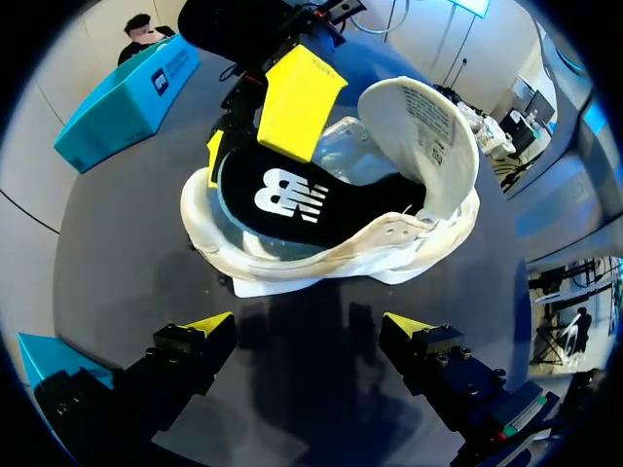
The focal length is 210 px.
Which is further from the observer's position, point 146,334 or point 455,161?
point 146,334

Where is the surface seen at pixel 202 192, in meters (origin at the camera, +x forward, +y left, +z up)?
(0.100, 0.059, 0.025)

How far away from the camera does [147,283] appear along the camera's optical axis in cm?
18.8

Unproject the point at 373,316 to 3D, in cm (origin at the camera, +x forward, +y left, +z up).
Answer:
(18.8, -6.3, -7.8)

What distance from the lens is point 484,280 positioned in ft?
0.653

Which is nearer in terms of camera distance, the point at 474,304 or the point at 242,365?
the point at 242,365

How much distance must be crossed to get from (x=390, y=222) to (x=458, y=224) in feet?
0.356

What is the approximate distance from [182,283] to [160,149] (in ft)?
0.791

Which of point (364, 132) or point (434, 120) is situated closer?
point (434, 120)

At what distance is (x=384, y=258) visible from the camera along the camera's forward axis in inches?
5.48

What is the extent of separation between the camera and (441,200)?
3.74 inches

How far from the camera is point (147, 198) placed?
0.741ft

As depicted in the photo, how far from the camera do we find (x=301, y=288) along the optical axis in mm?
190

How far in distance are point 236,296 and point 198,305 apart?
4.6 centimetres

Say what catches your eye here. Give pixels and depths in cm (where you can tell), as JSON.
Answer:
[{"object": "black insole", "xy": [292, 199]}, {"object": "shoe", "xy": [331, 258], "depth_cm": 11.2}]

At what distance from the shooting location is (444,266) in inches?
8.10

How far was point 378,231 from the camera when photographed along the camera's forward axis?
4.00 inches

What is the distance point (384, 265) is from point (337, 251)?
0.060 metres
